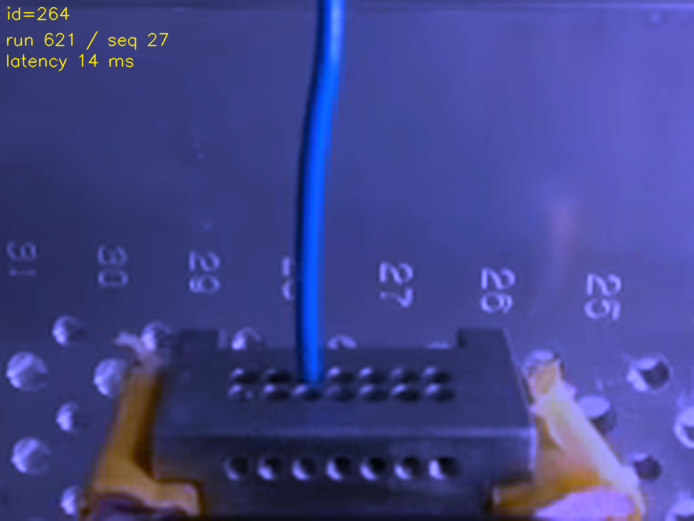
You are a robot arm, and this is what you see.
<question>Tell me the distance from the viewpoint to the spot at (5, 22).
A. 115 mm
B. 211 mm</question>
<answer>B</answer>
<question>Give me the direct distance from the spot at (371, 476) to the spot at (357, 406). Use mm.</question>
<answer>8 mm</answer>
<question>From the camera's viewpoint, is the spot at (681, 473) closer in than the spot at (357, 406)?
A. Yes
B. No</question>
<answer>B</answer>
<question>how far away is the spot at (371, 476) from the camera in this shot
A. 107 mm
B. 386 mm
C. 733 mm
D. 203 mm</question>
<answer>A</answer>
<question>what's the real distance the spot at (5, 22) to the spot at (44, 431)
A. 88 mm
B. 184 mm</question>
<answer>A</answer>
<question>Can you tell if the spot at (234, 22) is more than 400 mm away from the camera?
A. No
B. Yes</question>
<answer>A</answer>
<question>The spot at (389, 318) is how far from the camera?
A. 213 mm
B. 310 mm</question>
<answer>A</answer>
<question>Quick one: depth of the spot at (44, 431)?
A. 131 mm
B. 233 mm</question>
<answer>B</answer>
